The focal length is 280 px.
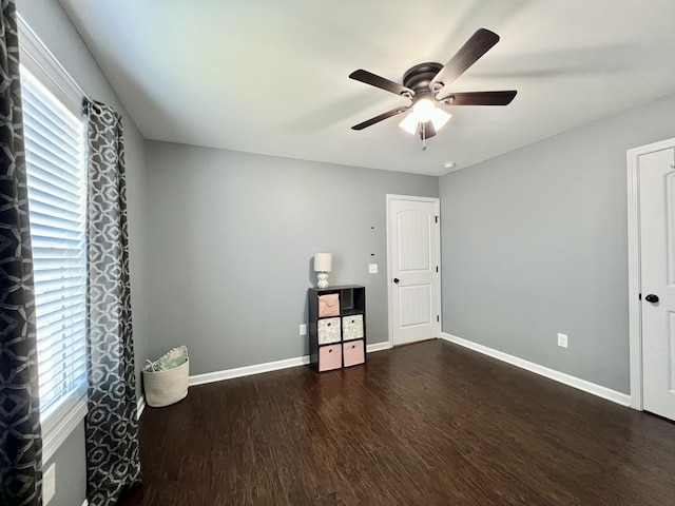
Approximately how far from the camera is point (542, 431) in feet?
6.81

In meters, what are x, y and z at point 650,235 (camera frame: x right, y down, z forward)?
(2.52, -0.14, 2.24)

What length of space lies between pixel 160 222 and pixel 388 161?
8.86ft

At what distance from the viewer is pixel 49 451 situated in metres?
1.16

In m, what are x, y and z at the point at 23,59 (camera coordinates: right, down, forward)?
(-1.19, -0.74, 1.06)

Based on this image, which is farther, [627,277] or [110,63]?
[627,277]

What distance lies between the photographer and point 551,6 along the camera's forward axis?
1.32 m

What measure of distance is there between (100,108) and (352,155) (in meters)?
2.34

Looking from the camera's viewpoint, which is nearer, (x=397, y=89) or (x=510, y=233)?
(x=397, y=89)

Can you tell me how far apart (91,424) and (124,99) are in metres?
2.16

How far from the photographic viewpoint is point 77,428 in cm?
141

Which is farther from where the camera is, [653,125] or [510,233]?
[510,233]

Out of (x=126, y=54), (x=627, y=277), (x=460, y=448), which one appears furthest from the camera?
(x=627, y=277)

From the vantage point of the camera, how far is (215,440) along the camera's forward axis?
6.68ft

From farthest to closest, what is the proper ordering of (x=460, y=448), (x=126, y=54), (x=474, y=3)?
(x=460, y=448)
(x=126, y=54)
(x=474, y=3)

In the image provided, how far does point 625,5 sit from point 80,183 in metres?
2.90

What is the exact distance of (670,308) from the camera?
217 centimetres

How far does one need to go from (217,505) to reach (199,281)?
1.95 meters

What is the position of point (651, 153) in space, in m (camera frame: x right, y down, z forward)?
(2.51, -0.80, 2.22)

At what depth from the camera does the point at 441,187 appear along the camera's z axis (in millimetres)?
4266

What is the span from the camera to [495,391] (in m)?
2.65

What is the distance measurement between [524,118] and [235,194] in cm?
290

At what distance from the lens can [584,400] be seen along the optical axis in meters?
2.48
